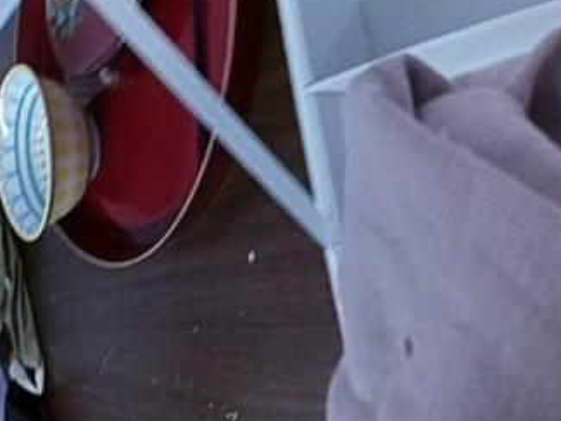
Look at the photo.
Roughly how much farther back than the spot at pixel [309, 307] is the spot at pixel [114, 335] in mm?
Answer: approximately 160 mm
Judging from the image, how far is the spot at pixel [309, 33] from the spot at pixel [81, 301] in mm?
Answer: approximately 354 mm
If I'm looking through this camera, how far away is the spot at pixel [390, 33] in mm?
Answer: approximately 233 mm
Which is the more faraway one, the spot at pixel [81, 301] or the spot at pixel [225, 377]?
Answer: the spot at pixel [81, 301]
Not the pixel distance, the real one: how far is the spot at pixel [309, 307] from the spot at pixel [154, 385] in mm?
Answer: approximately 187 mm
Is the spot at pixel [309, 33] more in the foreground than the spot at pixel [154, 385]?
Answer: yes
